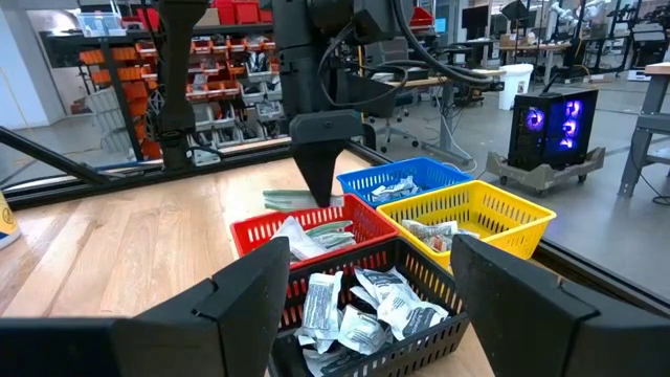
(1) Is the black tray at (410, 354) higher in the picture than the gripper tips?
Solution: No.
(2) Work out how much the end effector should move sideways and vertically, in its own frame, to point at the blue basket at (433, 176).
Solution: 13.4 cm to the right and 10.0 cm down.
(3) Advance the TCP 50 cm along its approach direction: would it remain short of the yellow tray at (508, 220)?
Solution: No.
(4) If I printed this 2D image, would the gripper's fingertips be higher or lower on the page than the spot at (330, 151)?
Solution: Lower.
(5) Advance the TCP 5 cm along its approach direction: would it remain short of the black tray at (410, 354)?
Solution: Yes.
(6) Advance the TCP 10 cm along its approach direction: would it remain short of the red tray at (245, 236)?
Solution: Yes.
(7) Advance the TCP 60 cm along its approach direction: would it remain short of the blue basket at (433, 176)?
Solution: No.
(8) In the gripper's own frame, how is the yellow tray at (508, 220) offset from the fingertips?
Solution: 18.6 cm to the right, 11.1 cm down and 25.7 cm forward.
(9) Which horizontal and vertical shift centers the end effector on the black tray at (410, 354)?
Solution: 4.2 cm to the right and 13.6 cm down.
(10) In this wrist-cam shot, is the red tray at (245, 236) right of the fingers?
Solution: No.
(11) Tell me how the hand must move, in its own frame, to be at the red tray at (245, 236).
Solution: 11.2 cm to the left, 12.4 cm down and 24.1 cm forward.
